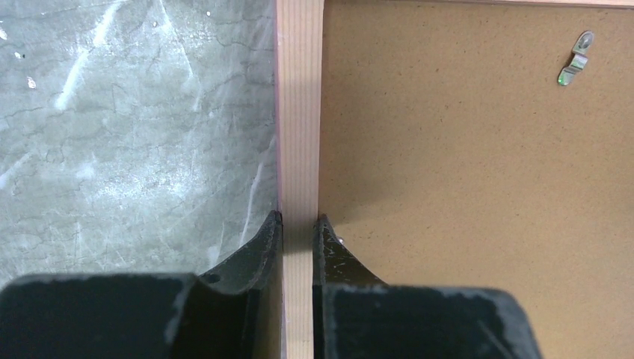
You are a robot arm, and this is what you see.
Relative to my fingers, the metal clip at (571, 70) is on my right.
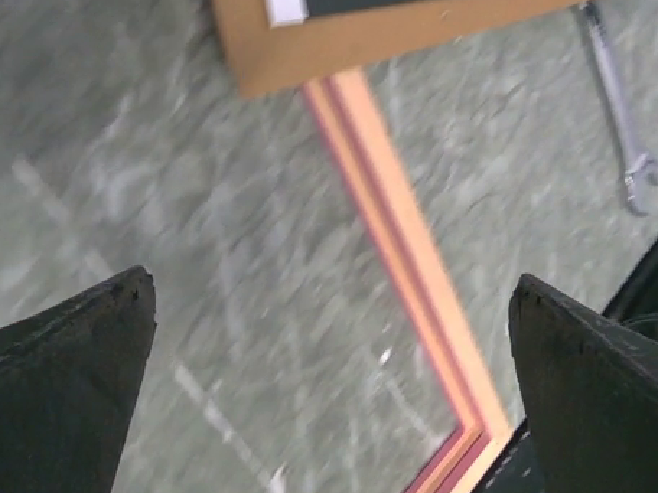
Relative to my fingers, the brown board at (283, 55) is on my left.
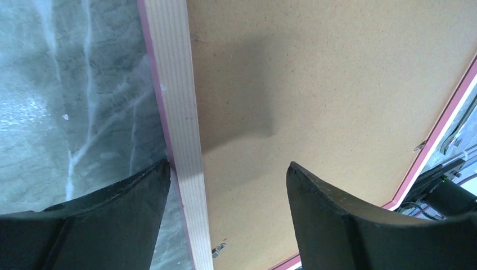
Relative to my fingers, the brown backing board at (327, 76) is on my right.
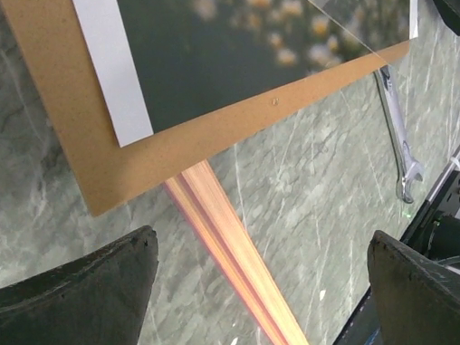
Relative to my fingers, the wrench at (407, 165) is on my right.
